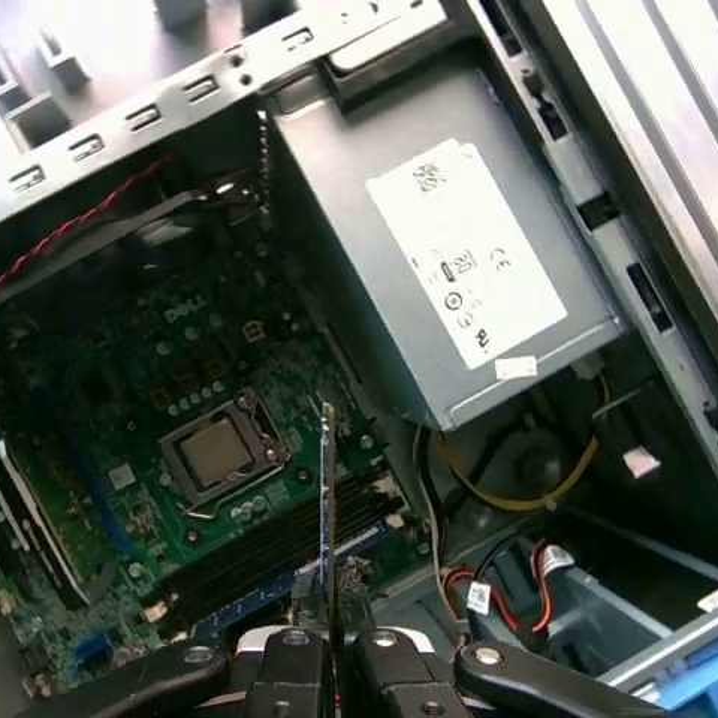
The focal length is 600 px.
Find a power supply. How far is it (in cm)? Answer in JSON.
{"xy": [458, 269], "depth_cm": 21.8}
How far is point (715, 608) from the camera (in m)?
0.216
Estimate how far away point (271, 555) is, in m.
0.348
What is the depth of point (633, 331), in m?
0.223
